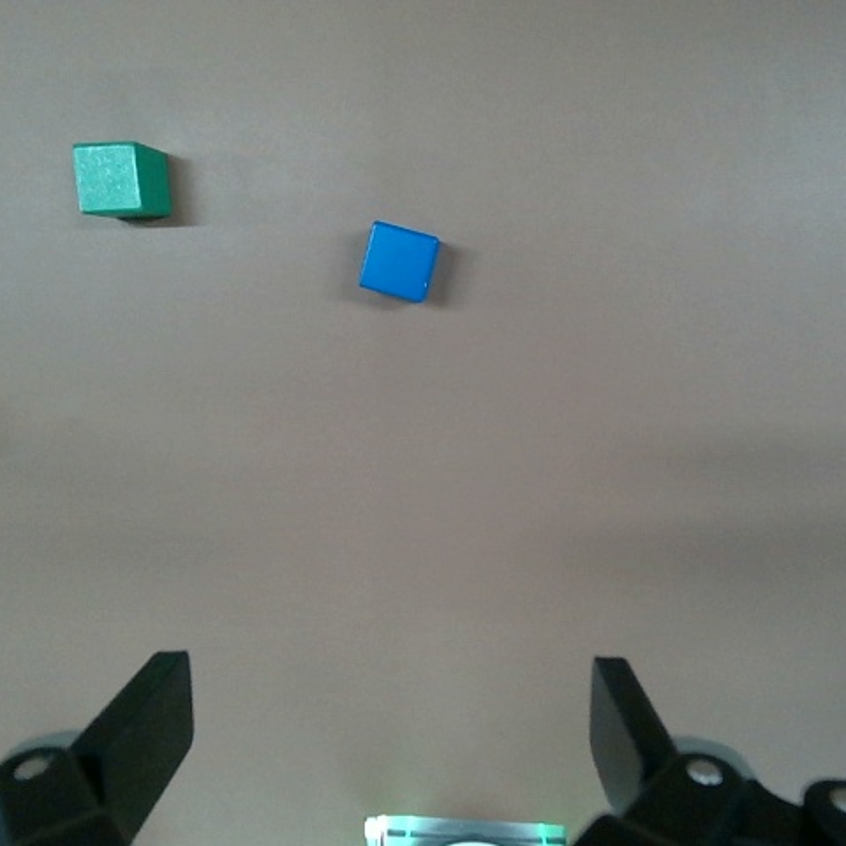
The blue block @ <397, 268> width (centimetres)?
4.9 cm
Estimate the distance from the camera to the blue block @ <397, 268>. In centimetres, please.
48.7 cm
